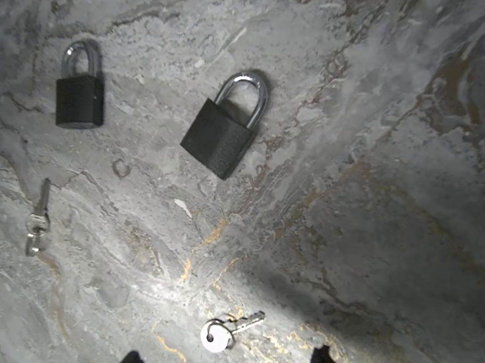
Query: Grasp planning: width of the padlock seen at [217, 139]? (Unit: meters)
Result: Approximately 0.032 meters
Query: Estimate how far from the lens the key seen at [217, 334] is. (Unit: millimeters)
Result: Approximately 152 millimeters
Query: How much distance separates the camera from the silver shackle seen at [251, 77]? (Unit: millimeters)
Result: Approximately 133 millimeters
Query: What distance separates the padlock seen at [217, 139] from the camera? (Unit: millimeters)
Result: Approximately 135 millimeters
